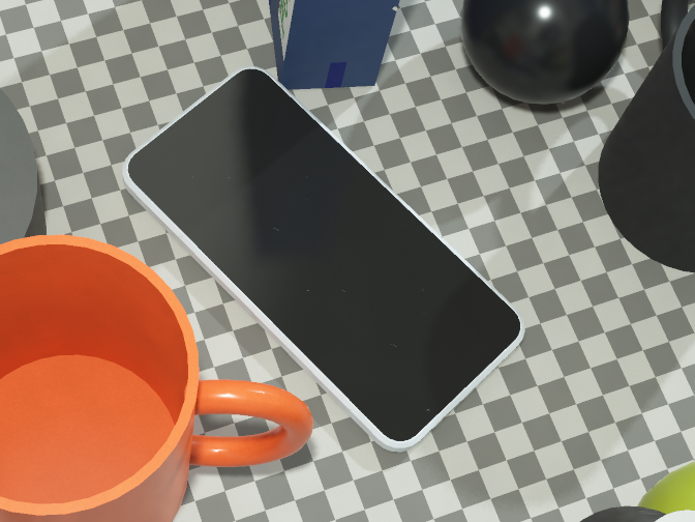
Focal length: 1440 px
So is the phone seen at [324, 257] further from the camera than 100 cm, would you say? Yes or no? no
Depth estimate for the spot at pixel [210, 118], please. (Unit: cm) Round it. 54 cm
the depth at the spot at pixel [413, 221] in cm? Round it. 53 cm
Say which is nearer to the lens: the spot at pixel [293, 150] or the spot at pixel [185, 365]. the spot at pixel [185, 365]
